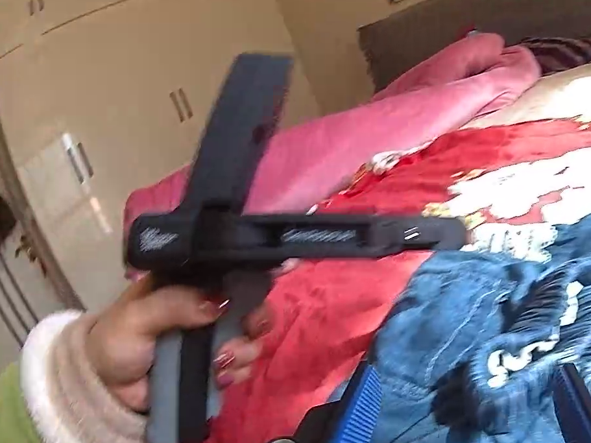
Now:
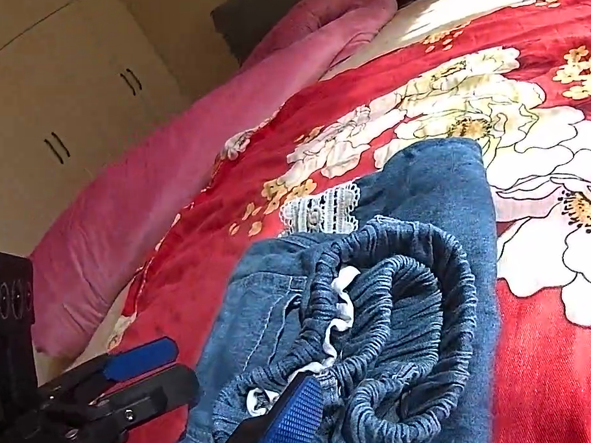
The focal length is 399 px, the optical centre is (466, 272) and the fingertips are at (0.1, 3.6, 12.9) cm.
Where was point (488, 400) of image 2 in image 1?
out of view
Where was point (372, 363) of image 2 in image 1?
[579, 354]
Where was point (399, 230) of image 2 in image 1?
out of view
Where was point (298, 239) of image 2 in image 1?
[494, 255]
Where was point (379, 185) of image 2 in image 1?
[572, 234]
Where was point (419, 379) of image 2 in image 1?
out of view
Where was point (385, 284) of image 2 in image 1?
out of view
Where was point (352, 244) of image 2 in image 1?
[585, 267]
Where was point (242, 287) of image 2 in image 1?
[440, 280]
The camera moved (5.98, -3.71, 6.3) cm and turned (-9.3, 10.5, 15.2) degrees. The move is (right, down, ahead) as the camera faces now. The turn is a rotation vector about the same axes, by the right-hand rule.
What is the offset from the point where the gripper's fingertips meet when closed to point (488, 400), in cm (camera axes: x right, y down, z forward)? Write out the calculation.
Match in image 1: out of view, so can't triangulate
Depth by eye ≈ 14.5 cm
Right of the camera = (x - centre x) * depth / focal length = (488 - 466) * 14.5 / 399 = 0.8 cm
Down from the camera = (y - centre y) * depth / focal length = (400 - 272) * 14.5 / 399 = 4.7 cm
From the fingertips = (right, down, depth) - fingertips = (0.8, 4.7, 14.5) - (0.1, 3.6, 12.9) = (0.7, 1.1, 1.6) cm
Would closing now pinch that exact spot? maybe
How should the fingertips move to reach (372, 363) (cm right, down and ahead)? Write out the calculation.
Match in image 1: (579, 354)
Lens distortion: too large to triangulate
Depth by eye ≈ 14.0 cm
Right of the camera = (x - centre x) * depth / focal length = (372 - 466) * 14.0 / 399 = -3.3 cm
Down from the camera = (y - centre y) * depth / focal length = (363 - 272) * 14.0 / 399 = 3.2 cm
From the fingertips = (right, down, depth) - fingertips = (-3.3, 3.2, 14.0) - (0.1, 3.6, 12.9) = (-3.4, -0.4, 1.1) cm
Would closing now pinch that exact spot? maybe
